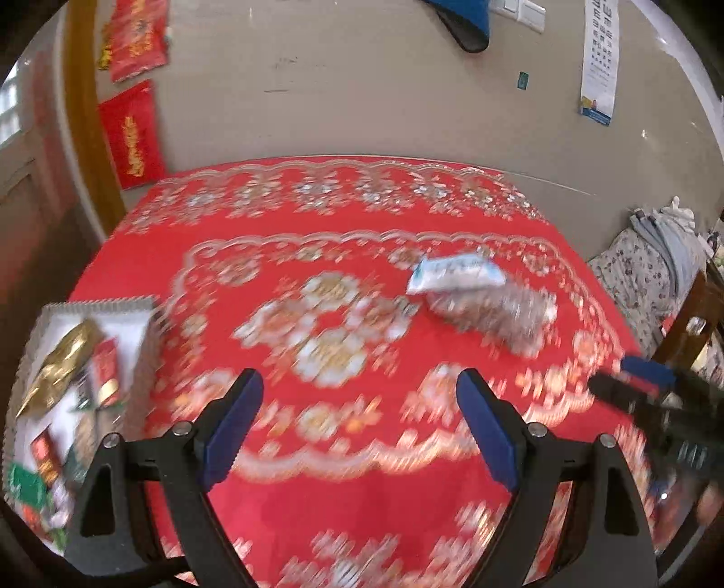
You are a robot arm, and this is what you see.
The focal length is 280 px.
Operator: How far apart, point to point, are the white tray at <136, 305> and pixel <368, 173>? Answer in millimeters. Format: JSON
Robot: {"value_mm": 441}
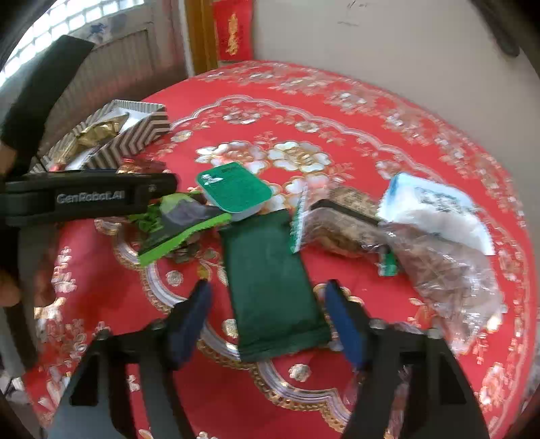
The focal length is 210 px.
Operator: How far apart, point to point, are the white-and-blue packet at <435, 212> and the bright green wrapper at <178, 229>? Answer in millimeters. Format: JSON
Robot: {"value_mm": 142}
